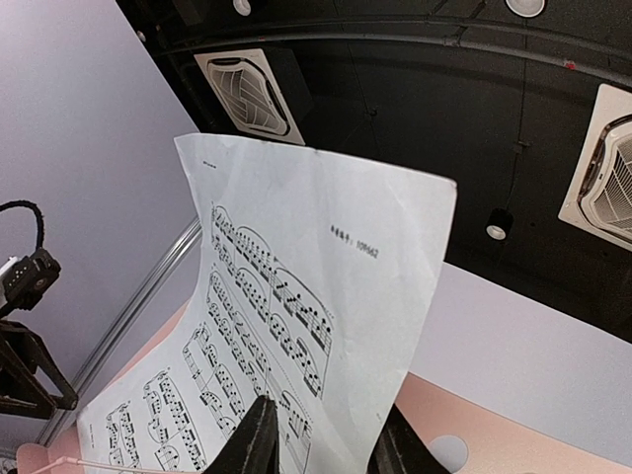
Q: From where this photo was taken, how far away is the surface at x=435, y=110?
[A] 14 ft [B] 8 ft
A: B
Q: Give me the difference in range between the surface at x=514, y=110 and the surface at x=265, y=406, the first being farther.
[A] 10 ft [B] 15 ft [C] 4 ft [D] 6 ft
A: D
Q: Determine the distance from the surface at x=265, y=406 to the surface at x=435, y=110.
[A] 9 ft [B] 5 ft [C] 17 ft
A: A
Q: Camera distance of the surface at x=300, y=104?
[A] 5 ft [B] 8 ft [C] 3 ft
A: B
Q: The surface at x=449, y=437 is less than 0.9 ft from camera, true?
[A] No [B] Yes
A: B
